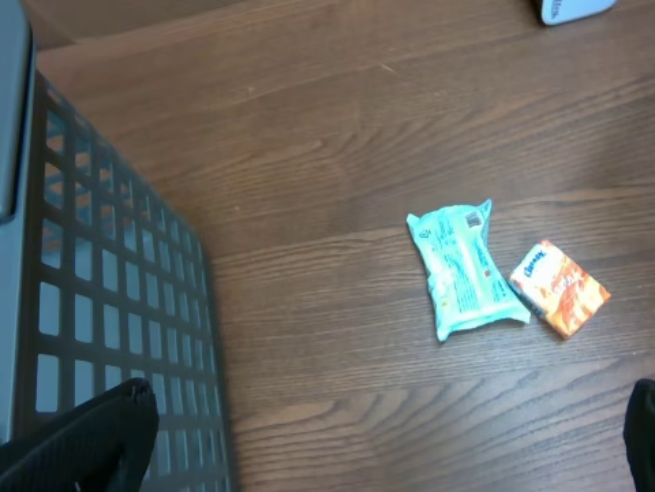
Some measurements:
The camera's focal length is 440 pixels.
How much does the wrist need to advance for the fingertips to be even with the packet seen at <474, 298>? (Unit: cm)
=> ~26.1 cm.
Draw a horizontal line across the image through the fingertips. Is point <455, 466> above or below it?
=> Below.
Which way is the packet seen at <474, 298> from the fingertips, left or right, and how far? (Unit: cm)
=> Right 8.0 cm.
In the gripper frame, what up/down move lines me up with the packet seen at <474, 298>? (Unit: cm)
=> Down 14.1 cm.
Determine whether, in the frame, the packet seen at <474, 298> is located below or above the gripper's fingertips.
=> Above.
